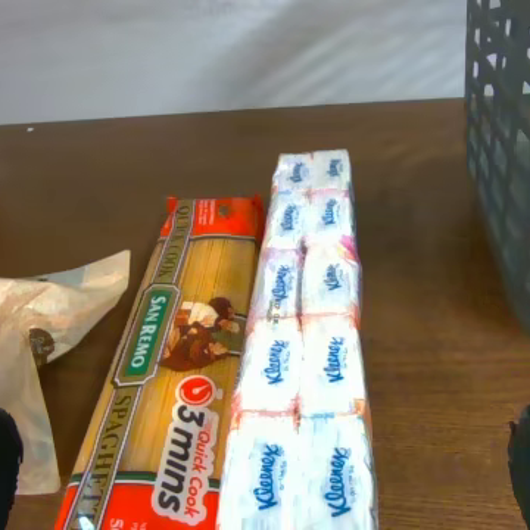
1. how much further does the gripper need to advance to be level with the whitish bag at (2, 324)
164 mm ahead.
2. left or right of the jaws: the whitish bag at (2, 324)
Confirmed: left.
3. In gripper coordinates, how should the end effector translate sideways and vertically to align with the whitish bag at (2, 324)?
You'd move 163 mm to the left and 81 mm down.
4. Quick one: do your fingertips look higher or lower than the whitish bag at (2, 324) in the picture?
The fingertips are lower in the picture.
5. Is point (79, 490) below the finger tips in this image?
Yes.
